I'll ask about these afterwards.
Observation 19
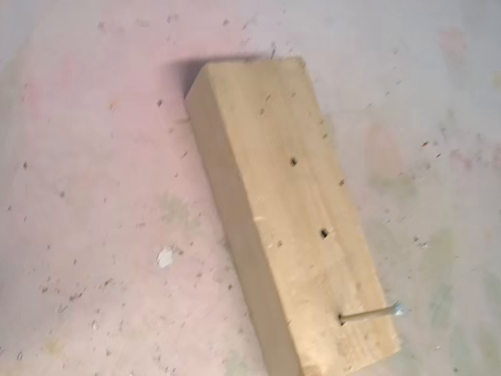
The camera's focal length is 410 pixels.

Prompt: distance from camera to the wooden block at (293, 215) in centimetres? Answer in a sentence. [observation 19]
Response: The wooden block at (293, 215) lies at roughly 26.3 cm from the camera.

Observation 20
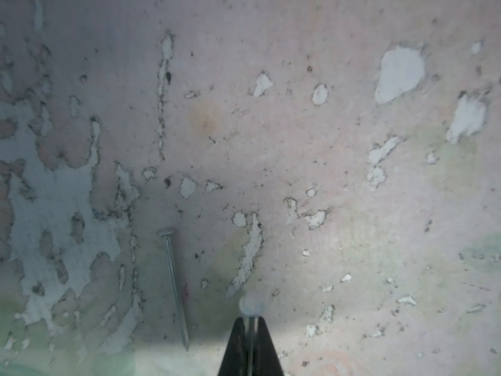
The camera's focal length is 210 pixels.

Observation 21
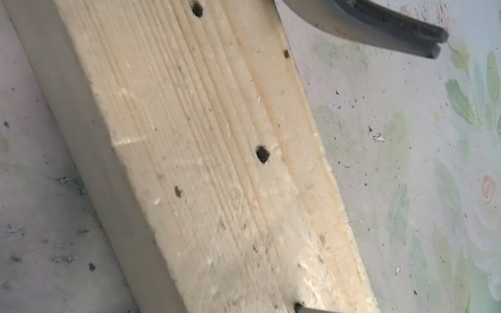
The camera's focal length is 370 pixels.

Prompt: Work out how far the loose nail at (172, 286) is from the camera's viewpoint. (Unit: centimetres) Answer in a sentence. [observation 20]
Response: The depth at the loose nail at (172, 286) is 9.3 cm.

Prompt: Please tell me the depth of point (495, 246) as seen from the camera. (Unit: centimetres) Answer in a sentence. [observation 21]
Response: In camera coordinates, point (495, 246) has a depth of 32.4 cm.

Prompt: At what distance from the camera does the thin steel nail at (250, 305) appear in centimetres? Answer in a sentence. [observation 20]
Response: Relative to the camera, the thin steel nail at (250, 305) sits at a depth of 9.5 cm.

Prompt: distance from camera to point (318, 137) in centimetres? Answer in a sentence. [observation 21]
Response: The distance from the camera to point (318, 137) is 14.6 cm.

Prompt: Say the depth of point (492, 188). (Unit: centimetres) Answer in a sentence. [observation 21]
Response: The estimated depth of point (492, 188) from the camera is 33.7 cm.

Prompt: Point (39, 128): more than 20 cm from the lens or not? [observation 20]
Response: no

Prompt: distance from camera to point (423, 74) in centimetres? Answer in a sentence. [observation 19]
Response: Along the camera's viewing axis, point (423, 74) is 44.1 cm out.

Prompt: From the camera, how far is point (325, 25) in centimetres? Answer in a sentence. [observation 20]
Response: From the lens, point (325, 25) is about 8.1 cm away.

